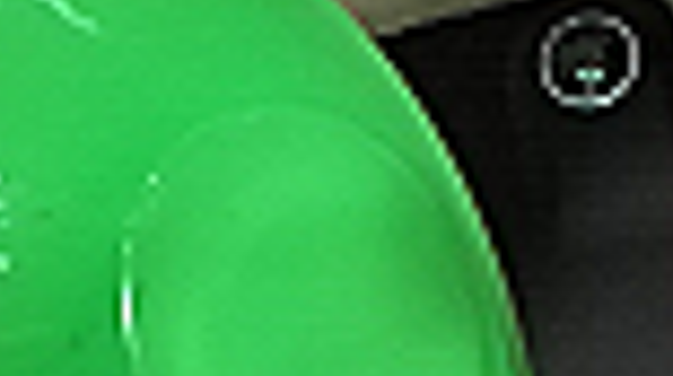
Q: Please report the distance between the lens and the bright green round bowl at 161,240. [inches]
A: Approximately 8.2 inches.
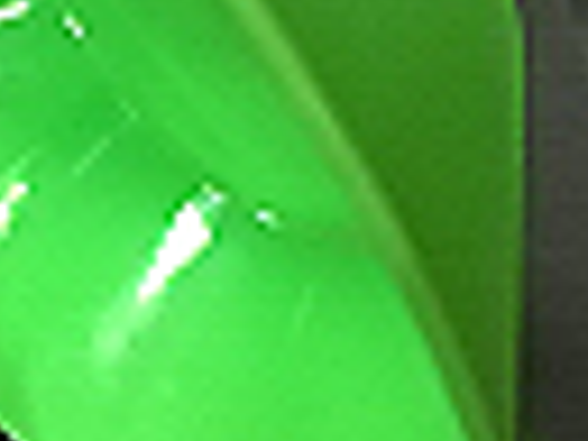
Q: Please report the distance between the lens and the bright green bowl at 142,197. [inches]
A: Approximately 7.9 inches.
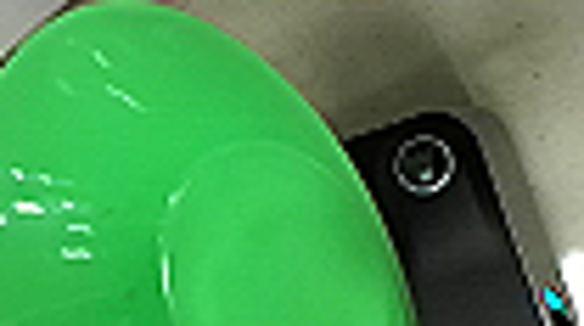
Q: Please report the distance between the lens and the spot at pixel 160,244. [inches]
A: Approximately 8.2 inches.
